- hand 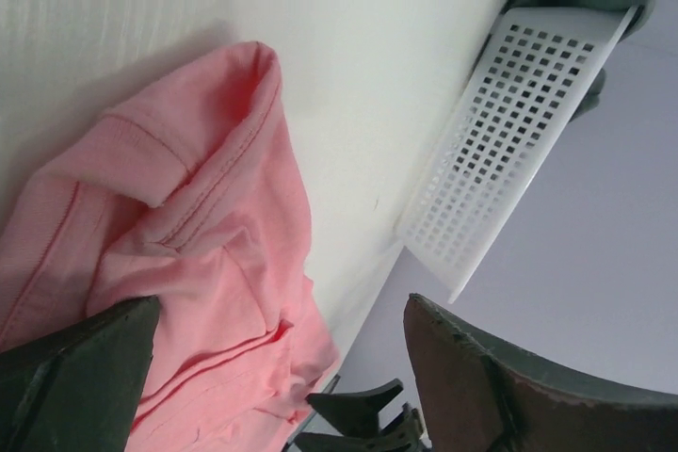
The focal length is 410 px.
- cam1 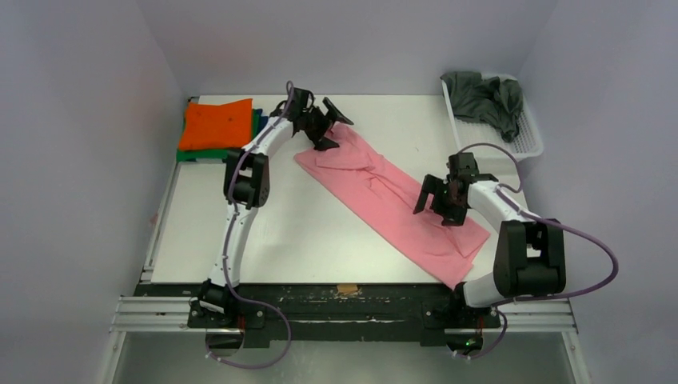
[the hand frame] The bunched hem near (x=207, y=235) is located 1.4 in from the end effector's fingertips.
